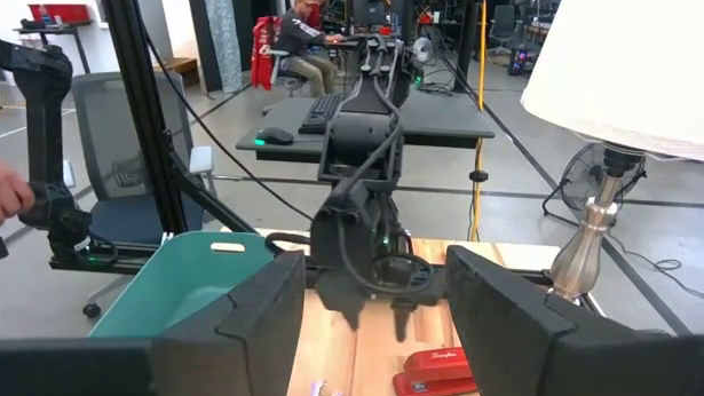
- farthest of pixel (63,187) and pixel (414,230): pixel (414,230)
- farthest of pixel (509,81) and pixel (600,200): pixel (509,81)
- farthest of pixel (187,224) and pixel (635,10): pixel (187,224)
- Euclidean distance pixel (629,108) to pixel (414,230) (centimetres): 207
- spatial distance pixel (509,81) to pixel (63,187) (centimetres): 669
